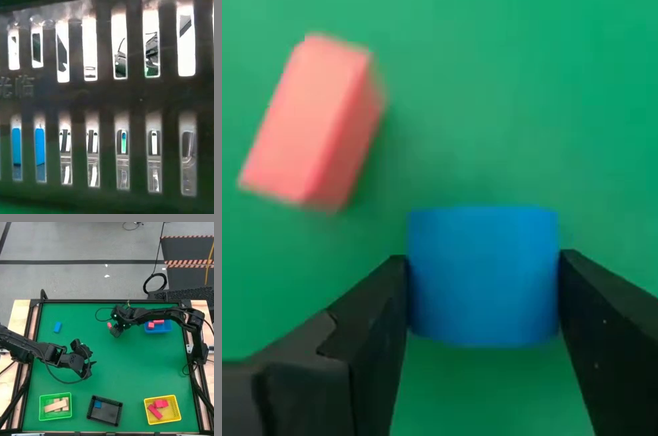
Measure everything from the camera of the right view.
(1) How wide is the rounded blue block located at 481,274, so I know how far to open the claw? Answer in a sentence.
Solution: Width-wise, the rounded blue block located at 481,274 comes in at 3 centimetres.
(2) The pink block located at 312,119 is how far from the rounded blue block located at 481,274? Answer in a sentence.
Solution: Taking depth into account, the rounded blue block located at 481,274 and the pink block located at 312,119 are 5 centimetres apart.
